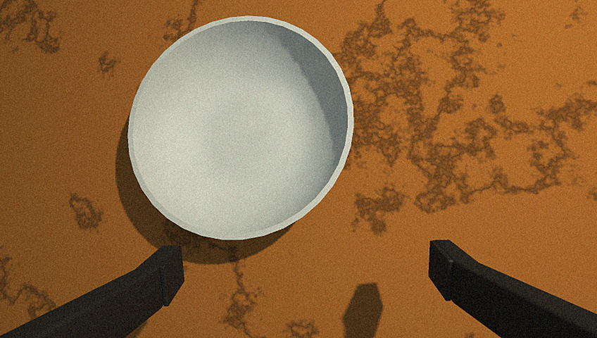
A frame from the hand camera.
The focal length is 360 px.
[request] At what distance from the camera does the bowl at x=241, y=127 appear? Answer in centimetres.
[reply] 21.8
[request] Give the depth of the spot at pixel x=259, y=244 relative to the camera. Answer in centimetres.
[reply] 20.7
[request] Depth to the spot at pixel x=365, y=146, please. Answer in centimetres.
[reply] 21.0
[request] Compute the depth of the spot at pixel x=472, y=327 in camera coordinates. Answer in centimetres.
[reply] 18.4
